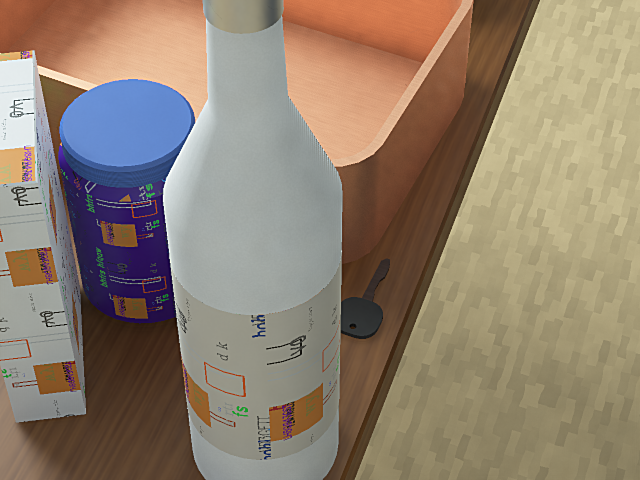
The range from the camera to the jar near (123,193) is 71.1cm.
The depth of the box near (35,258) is 65.5cm.
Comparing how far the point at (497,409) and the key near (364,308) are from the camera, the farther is the point at (497,409).
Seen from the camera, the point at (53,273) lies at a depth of 66.4cm.
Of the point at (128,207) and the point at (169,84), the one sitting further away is the point at (169,84).
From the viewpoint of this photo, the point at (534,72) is 201.8cm away.
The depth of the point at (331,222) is 58.8cm.
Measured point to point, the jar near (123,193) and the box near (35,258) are 7.3cm apart.
